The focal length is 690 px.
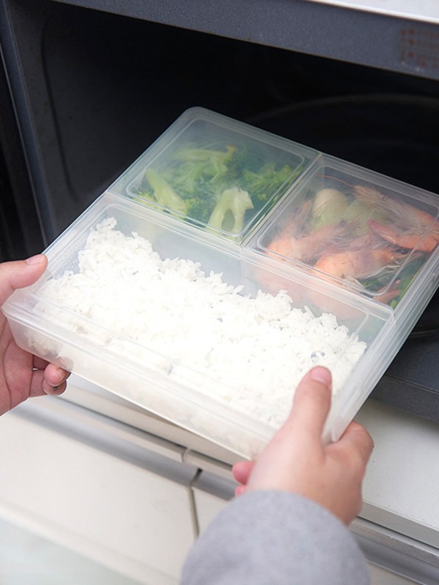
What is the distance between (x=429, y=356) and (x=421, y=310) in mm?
46

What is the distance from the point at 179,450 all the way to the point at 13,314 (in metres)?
0.23

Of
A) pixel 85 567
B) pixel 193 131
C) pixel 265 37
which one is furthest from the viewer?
pixel 85 567

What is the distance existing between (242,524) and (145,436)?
0.31 metres

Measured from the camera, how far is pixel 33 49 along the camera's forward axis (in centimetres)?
59

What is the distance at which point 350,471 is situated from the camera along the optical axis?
45 centimetres

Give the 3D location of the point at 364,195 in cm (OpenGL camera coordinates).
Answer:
(13, 9, -62)

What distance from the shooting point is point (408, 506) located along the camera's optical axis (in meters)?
0.57

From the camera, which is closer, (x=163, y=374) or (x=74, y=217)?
(x=163, y=374)

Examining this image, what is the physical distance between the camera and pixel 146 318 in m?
0.54

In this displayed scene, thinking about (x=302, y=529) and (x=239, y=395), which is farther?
(x=239, y=395)

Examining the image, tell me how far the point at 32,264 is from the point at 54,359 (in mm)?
78

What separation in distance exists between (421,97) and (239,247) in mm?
338

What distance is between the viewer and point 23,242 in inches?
27.9

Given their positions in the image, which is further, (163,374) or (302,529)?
(163,374)

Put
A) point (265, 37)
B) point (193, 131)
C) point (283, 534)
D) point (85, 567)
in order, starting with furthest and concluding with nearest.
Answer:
point (85, 567), point (193, 131), point (265, 37), point (283, 534)

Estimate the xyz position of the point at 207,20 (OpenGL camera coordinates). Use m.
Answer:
(-0.01, 0.19, -0.48)

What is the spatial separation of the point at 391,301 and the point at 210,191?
20 centimetres

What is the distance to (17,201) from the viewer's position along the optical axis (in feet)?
2.20

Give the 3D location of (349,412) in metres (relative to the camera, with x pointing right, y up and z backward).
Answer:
(0.09, -0.08, -0.49)

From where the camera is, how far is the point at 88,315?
1.79ft

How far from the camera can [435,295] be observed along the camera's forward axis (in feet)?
2.07

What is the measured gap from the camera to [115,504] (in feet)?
2.68
